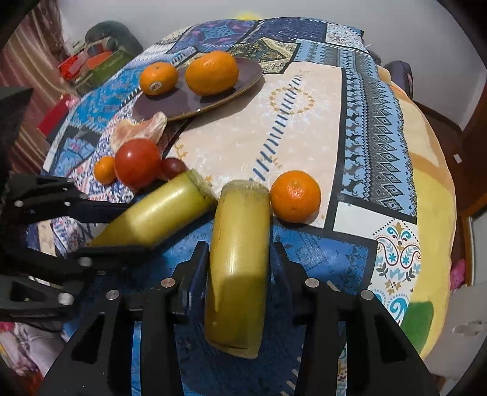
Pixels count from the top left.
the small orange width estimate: 3.6 cm
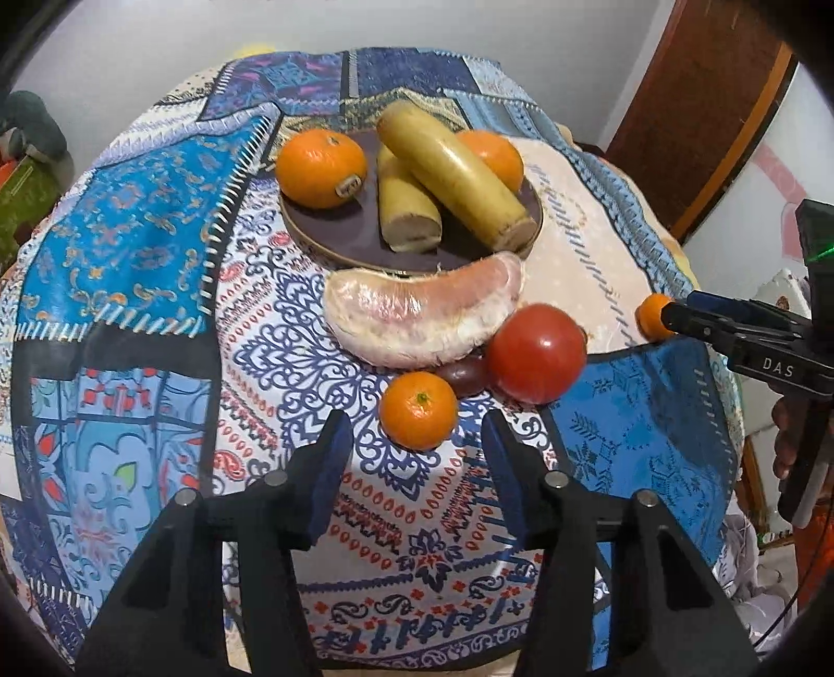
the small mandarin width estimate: 3.3 cm
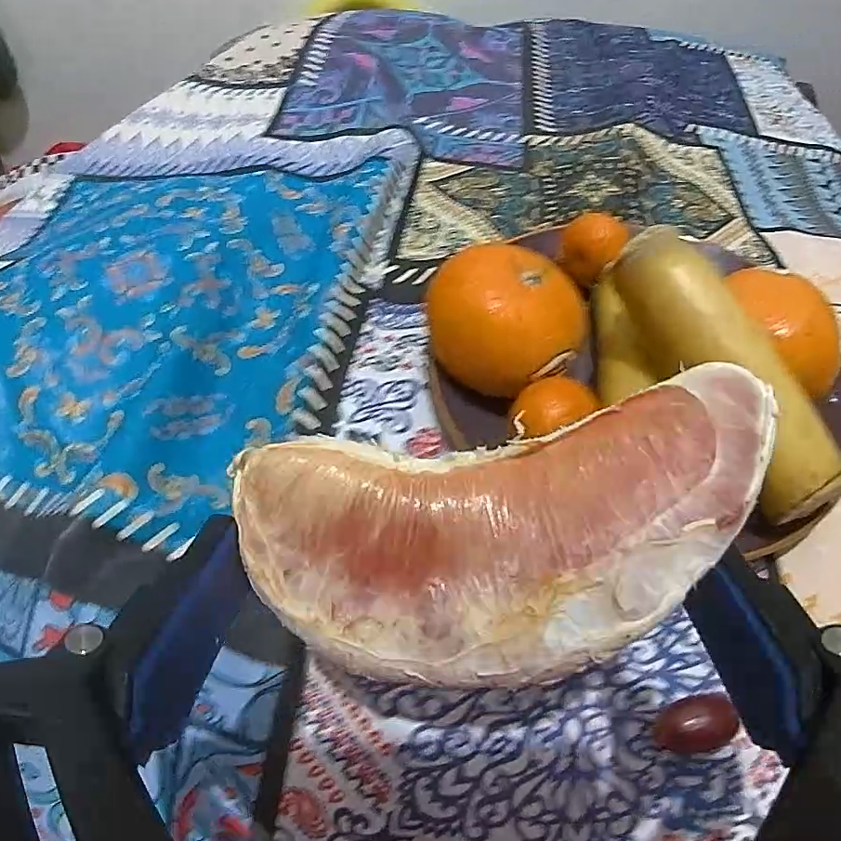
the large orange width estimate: 5.9 cm
